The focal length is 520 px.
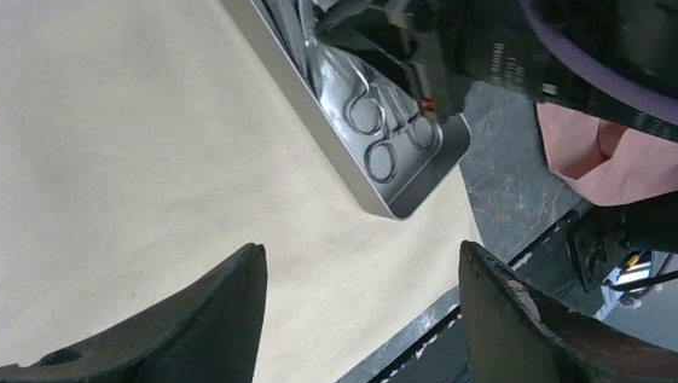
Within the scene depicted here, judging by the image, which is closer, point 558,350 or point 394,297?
point 558,350

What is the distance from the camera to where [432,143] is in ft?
1.213

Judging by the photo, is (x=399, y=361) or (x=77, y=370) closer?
(x=77, y=370)

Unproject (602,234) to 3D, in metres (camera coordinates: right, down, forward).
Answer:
(0.258, 0.043, 0.497)

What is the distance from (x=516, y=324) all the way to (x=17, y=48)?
0.777 ft

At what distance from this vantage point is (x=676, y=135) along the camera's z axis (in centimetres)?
18.4

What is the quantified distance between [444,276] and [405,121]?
0.120 m

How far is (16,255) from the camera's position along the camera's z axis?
237mm

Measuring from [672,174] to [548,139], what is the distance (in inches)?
5.47

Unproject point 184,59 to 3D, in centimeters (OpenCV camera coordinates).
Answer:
(-7.9, -6.8, 27.1)

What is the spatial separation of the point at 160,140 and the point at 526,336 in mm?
226

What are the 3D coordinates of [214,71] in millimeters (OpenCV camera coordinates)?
(-66, -64, 280)

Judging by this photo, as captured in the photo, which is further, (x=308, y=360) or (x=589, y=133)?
(x=589, y=133)

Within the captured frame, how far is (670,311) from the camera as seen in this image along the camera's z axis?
60.6 cm

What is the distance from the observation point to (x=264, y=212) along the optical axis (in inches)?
11.90

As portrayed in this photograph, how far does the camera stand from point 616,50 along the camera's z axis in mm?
170

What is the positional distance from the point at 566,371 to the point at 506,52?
15.8 centimetres

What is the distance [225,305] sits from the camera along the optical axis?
0.338 ft

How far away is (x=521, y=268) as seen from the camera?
17.52 inches

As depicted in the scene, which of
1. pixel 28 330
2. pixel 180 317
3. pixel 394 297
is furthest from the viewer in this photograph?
pixel 394 297

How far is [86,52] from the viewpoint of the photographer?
24.6 cm

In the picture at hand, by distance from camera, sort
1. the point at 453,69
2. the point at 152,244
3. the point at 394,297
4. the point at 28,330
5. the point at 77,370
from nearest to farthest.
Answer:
the point at 77,370, the point at 453,69, the point at 28,330, the point at 152,244, the point at 394,297

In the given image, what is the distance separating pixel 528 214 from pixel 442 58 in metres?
0.280
